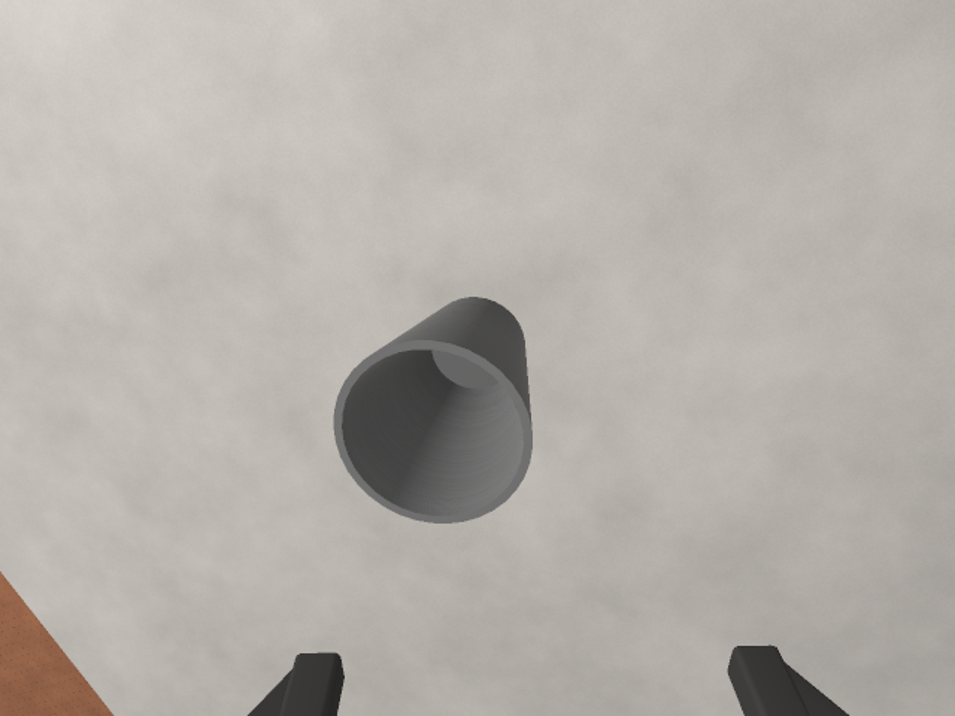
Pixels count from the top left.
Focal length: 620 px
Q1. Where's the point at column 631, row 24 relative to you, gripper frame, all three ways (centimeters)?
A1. right: 4.8 cm, up: 12.0 cm, forward: 18.5 cm

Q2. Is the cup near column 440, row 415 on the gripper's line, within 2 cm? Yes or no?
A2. no

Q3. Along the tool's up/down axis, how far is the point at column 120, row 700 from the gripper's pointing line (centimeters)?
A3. down: 28.4 cm

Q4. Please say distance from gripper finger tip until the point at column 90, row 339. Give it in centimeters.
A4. 30.0 cm

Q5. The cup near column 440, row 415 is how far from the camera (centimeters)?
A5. 27.0 cm

